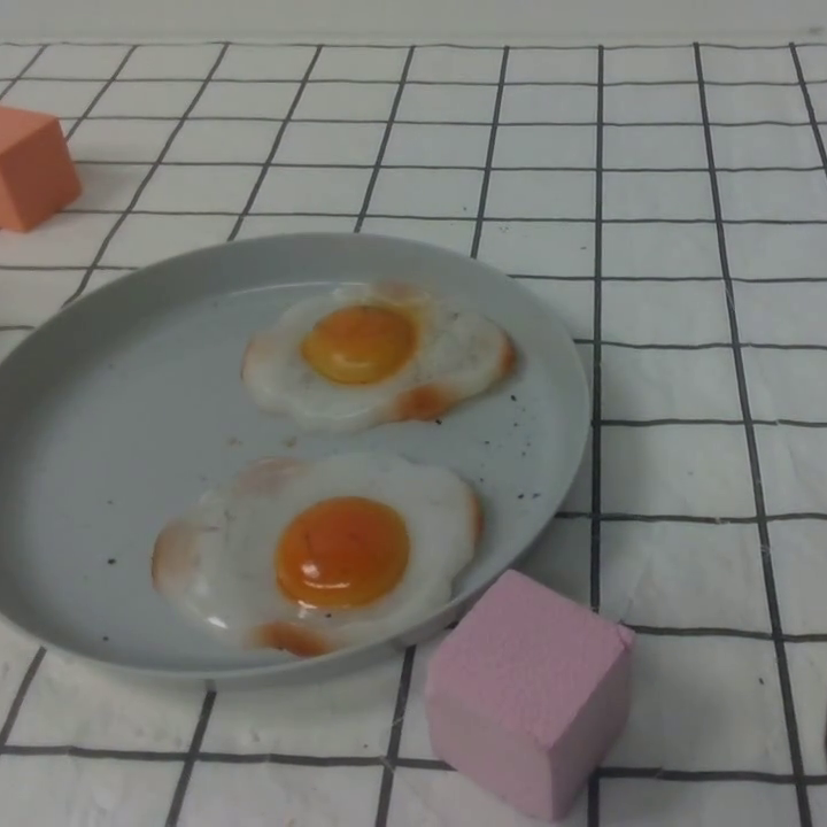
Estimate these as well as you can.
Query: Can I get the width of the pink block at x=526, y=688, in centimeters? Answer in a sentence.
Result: Width-wise, the pink block at x=526, y=688 comes in at 4.7 cm.
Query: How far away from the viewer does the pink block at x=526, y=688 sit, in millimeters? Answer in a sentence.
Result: The estimated depth of the pink block at x=526, y=688 from the camera is 222 mm.
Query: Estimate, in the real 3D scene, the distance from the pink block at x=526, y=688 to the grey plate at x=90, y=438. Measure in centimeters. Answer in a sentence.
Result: In the real scene, the pink block at x=526, y=688 and the grey plate at x=90, y=438 are separated by 18.1 cm, point to point.
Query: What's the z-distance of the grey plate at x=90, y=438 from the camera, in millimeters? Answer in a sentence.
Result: From the lens, the grey plate at x=90, y=438 is about 326 mm away.
